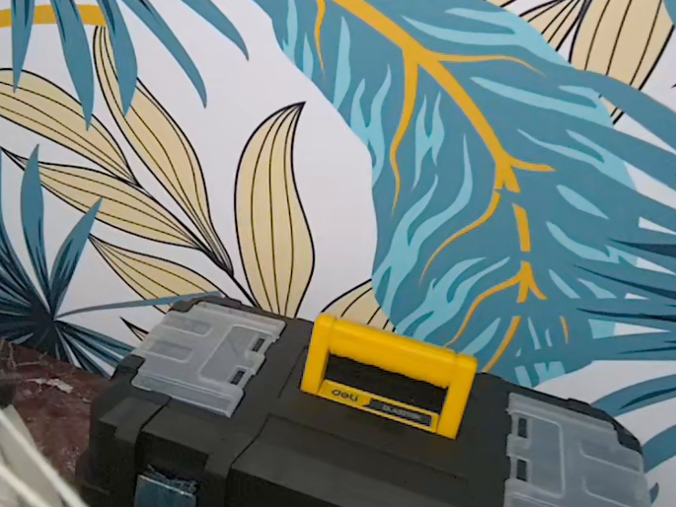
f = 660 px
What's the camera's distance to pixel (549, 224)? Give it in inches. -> 23.1 inches
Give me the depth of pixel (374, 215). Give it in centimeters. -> 61.8 centimeters
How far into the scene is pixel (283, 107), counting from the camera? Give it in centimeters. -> 60.3 centimeters
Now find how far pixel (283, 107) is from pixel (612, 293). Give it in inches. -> 12.6 inches
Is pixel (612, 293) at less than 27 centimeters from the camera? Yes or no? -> no
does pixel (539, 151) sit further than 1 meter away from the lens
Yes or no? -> no
